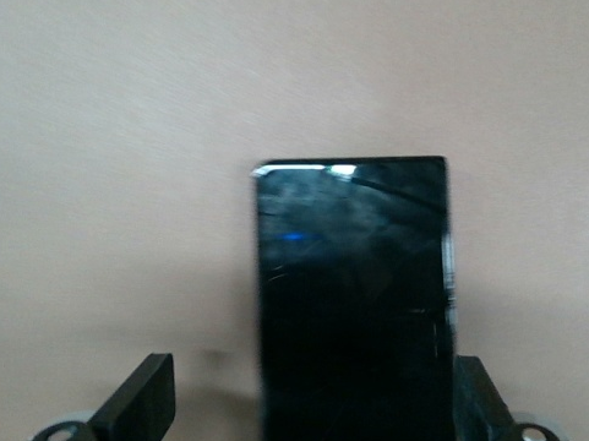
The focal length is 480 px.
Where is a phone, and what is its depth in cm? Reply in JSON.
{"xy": [354, 305], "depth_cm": 16.1}
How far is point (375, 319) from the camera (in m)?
0.161
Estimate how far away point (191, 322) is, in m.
0.171
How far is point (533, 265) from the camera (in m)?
0.186
